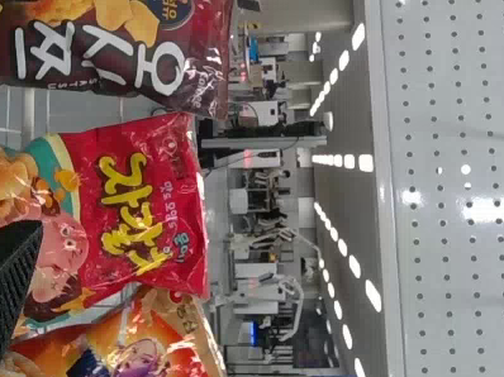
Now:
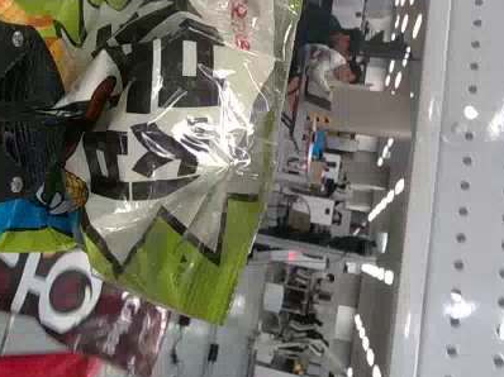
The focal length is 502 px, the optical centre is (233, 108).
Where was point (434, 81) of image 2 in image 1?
out of view
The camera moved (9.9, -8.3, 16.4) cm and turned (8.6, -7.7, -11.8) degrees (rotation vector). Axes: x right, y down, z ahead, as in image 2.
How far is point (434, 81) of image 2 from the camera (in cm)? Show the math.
Match in image 1: out of view, so can't triangulate
Estimated depth ≈ 32.6 cm
